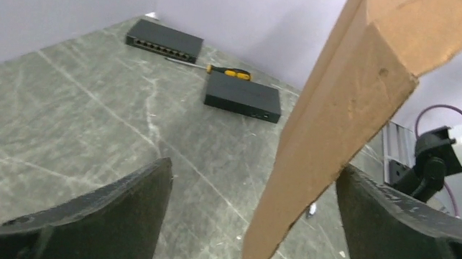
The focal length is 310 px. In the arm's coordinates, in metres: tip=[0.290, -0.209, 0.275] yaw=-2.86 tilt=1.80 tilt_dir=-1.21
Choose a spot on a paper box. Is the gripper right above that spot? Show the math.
Paper box: pixel (332, 120)
Spot straight below the gripper: below the picture
Offset right in the picture ≈ 0.024 m
Offset up in the picture ≈ -0.005 m (as if seen from straight overhead; perspective puts the point's pixel above the landing spot)
Picture right, in the arm's axes = (cos(yaw), sin(yaw)) = (cos(-2.86), sin(-2.86)) = (-0.961, -0.278)
Picture up, in the arm's axes = (-sin(yaw), cos(yaw)) = (0.278, -0.961)
Move = offset right × picture right + offset up × picture up = 0.024 × (-0.961, -0.278) + (-0.005) × (0.278, -0.961) = (-0.024, -0.002) m
Goal = tip + move = (0.290, -0.209) + (-0.024, -0.002) = (0.266, -0.211) m
Distance to move = √((-0.024)² + (-0.002)²) = 0.024 m
Lined up (within 0.02 m)? 0.024 ≥ 0.02, so no
